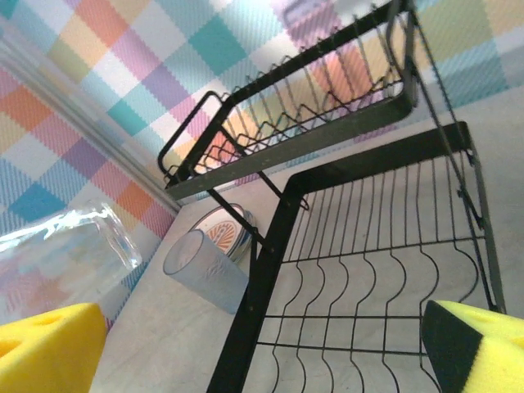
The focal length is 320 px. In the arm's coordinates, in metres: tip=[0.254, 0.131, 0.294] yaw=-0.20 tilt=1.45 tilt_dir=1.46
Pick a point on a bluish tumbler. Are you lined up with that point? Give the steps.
Bluish tumbler: at (205, 268)
Spot straight below the gripper: below the picture
Offset right in the picture ≈ -0.221 m
Offset up in the picture ≈ 0.266 m
Picture right, in the arm's axes = (cos(yaw), sin(yaw)) = (cos(-0.20), sin(-0.20)) = (0.980, -0.199)
Picture up, in the arm's axes = (-sin(yaw), cos(yaw)) = (0.199, 0.980)
Move = offset right × picture right + offset up × picture up = -0.221 × (0.980, -0.199) + 0.266 × (0.199, 0.980) = (-0.164, 0.305) m
Target = tip + move = (0.254, 0.131) + (-0.164, 0.305) = (0.090, 0.436) m
Length of the move = √((-0.164)² + 0.305²) = 0.346 m
Lined up (within 0.02 m)? 0.346 ≥ 0.02, so no
